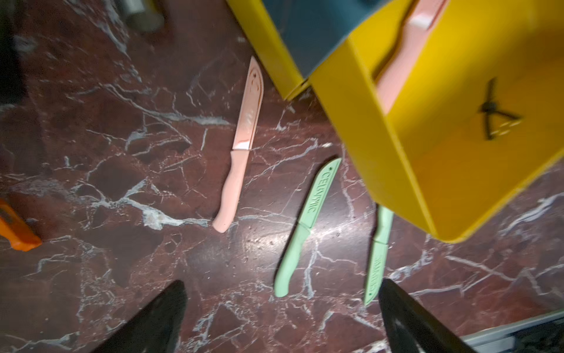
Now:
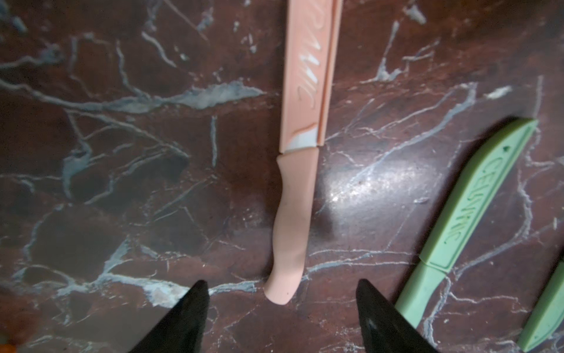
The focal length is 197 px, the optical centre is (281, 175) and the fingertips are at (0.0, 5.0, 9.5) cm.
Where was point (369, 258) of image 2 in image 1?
[272, 217]
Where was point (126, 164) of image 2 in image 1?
[160, 140]
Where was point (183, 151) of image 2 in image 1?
[189, 140]
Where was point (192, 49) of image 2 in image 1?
[204, 102]
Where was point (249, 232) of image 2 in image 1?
[211, 188]
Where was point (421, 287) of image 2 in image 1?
[297, 239]
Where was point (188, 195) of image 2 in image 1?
[185, 162]
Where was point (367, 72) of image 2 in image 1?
[272, 125]
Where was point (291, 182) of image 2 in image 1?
[235, 163]
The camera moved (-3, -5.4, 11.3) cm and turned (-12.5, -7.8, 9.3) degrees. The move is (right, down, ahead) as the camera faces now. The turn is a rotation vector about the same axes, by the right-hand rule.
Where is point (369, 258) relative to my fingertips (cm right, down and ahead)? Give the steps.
Same point in image 1: (272, 217)
Lens distortion: small
With the camera's turn undone = (272, 217) rotated by (12.5, 7.8, -9.3) degrees = (302, 172)
Shift in y = 172 − 258 = -86 px
Pixels from centre = 172 − 175 = -3 px
Depth = (focal length × move down − pixels from centre × move ahead) / shift = (197 × (-5.4) − (-3) × 11.3) / (-86) = (-1063.8 − (-33.9)) / (-86) = -1029.9 / (-86) = 12.0 cm
Right of the camera ≈ 5.4 cm
Down from the camera ≈ 4.7 cm
From the fingertips = (right, down, depth) − fingertips = (5.4, 4.7, 12.0) − (0.0, 5.0, 9.5) = (5.4, -0.3, 2.5) cm
If I closed now, would that point be between the fingertips? no
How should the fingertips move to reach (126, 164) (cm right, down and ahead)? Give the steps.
Same point in image 1: (160, 140)
Lens distortion: small
With the camera's turn undone = (160, 140) rotated by (12.5, 7.8, -9.3) degrees = (182, 116)
Shift in x = 182 − 126 = 56 px
Pixels from centre = 182 − 281 = -99 px
Depth = (focal length × move right − pixels from centre × move ahead) / shift = (197 × (-3) − (-99) × 11.3) / 56 = (-591 − (-1118.7)) / 56 = 527.7 / 56 = 9.4 cm
Right of the camera = (x − centre x) × depth / focal length = (126 − 281) × 9.4 / 197 = -7.4 cm
Down from the camera = (y − centre y) × depth / focal length = (164 − 175) × 9.4 / 197 = -0.5 cm
From the fingertips = (right, down, depth) − fingertips = (-7.4, -0.5, 9.4) − (0.0, 5.0, 9.5) = (-7.4, -5.5, -0.1) cm
If I closed now, would that point be between the fingertips? no
